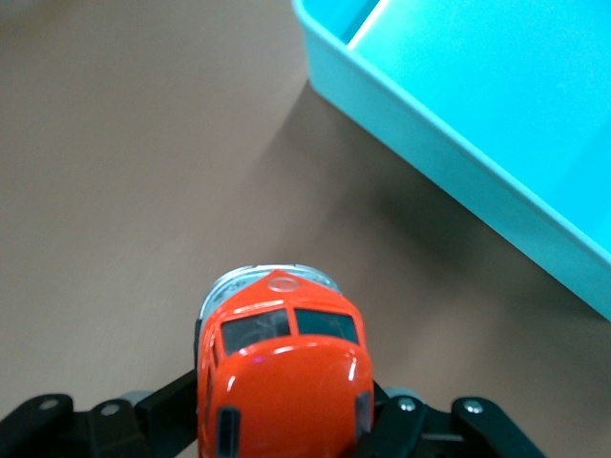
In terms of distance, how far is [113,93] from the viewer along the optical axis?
251 mm

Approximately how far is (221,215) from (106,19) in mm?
154

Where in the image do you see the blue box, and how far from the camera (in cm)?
[458, 180], 21.2 cm

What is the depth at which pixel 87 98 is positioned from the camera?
9.85 inches

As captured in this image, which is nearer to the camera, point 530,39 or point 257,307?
point 257,307

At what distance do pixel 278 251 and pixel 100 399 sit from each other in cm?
16.3

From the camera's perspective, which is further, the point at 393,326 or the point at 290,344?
the point at 393,326

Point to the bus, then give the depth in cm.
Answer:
[284, 381], 9.2 cm

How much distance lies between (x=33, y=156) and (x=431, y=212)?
279 millimetres

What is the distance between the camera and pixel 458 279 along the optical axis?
26.7 cm

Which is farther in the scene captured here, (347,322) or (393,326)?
(393,326)

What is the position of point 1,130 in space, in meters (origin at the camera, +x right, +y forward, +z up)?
(-0.208, 0.248, 0.068)

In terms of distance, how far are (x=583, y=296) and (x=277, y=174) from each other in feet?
0.744

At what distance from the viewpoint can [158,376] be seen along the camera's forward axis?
0.259 metres

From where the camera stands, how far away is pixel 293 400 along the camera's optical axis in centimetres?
9.2

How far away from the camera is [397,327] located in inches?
10.46

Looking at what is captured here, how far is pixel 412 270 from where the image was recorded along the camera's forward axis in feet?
0.869

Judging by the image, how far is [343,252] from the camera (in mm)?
262

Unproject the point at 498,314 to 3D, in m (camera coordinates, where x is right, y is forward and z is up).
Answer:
(0.140, 0.269, -0.062)
